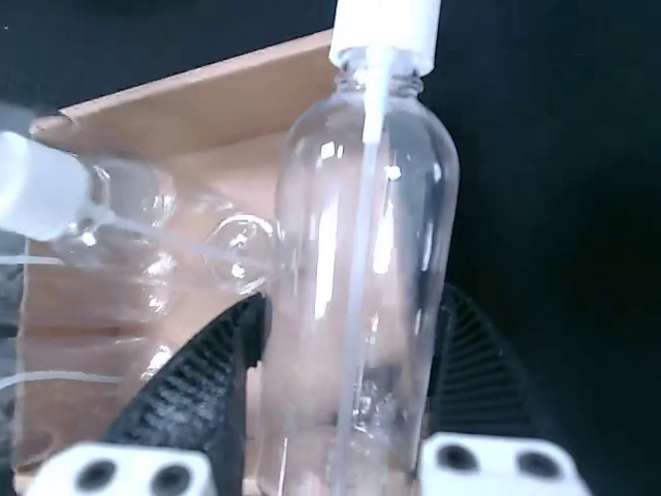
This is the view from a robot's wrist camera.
If I'm looking through this camera, how far away is the spot at pixel column 618, row 372?
Answer: Around 6.6 inches.
Of the two, the spot at pixel column 564, row 24 and the spot at pixel column 62, row 50, which is closest to the camera?
Answer: The spot at pixel column 564, row 24.
The spot at pixel column 62, row 50 and the spot at pixel column 149, row 104: distance?
Answer: Around 5.3 inches.
Which is at less depth: the spot at pixel column 379, row 54 or the spot at pixel column 149, row 104?
Answer: The spot at pixel column 379, row 54.
The spot at pixel column 135, row 104 is it farther from camera than the spot at pixel column 41, row 66? Write 1 for yes and 0 for no.
Answer: 0
Please estimate how far the spot at pixel column 379, row 54 lies from the spot at pixel column 135, row 104.
Answer: Around 4.8 inches.
How far would I have to move to get from the spot at pixel column 618, row 372 to the spot at pixel column 564, row 24 in a straight line?
Answer: Around 5.4 inches.
